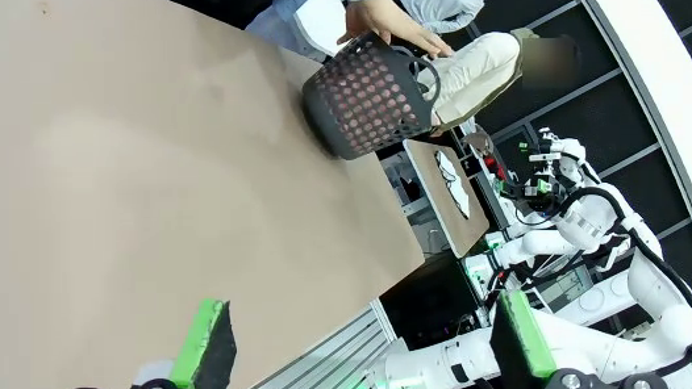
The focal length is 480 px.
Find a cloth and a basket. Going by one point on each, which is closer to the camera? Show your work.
Cloth: pixel (444, 5), depth ≈ 344.4 cm
Basket: pixel (365, 104), depth ≈ 90.9 cm
Compare the depths: 90.9 < 344.4
Answer: basket
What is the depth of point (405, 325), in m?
2.22
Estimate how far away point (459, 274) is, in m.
2.09
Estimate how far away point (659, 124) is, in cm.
410.4
